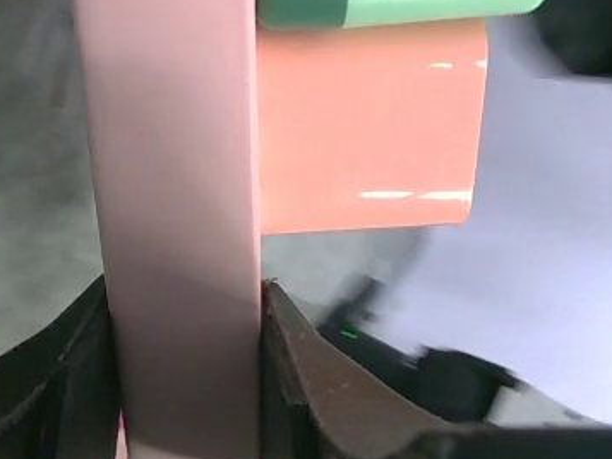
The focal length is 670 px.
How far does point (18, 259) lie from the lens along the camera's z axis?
0.184 m

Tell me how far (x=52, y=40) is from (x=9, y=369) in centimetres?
10.0

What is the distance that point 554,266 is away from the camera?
2.529 ft

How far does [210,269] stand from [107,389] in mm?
26

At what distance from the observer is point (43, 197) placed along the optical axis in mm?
183

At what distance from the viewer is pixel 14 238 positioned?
7.03 inches

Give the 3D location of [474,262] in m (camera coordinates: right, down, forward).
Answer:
(0.193, 0.039, 0.814)

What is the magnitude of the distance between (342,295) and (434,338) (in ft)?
1.060

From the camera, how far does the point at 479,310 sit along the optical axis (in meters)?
0.833

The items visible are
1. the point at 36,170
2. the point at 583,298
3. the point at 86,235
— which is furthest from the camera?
the point at 583,298

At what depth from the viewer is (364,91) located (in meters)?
0.117

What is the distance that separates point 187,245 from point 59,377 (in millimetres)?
31

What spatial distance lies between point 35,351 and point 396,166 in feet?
0.229

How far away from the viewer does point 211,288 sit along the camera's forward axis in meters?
0.112

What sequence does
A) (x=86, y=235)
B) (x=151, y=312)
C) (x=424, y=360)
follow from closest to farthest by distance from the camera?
(x=151, y=312) < (x=86, y=235) < (x=424, y=360)

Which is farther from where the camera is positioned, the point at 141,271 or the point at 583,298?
the point at 583,298

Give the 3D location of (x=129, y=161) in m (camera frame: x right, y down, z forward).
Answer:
(-0.027, -0.010, 0.099)

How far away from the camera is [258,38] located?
111mm

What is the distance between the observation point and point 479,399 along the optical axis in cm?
50.9

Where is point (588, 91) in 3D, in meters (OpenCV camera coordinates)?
(0.275, -0.136, 0.691)

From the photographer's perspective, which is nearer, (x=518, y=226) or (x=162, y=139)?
(x=162, y=139)

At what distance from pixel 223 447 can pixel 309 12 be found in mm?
80

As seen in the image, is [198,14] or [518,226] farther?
[518,226]
